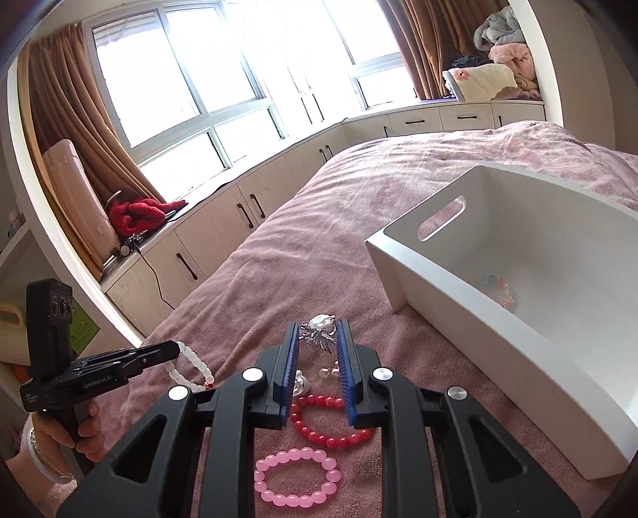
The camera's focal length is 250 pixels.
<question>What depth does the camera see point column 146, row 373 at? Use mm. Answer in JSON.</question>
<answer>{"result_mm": 303}</answer>
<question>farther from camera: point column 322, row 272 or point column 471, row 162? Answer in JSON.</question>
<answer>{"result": "point column 471, row 162"}</answer>
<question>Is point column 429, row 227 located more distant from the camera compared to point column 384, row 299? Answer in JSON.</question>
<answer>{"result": true}</answer>
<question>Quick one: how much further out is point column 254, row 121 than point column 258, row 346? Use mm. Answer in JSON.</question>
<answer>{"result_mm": 1478}</answer>
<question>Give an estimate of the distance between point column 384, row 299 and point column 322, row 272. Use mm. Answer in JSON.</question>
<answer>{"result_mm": 102}</answer>
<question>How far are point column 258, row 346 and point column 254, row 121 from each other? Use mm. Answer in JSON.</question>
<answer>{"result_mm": 2027}</answer>
